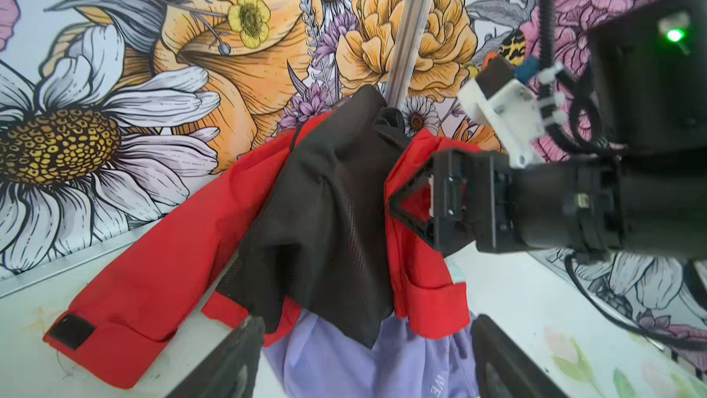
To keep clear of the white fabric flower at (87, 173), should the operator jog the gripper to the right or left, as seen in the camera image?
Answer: right
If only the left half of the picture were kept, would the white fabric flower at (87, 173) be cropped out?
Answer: no
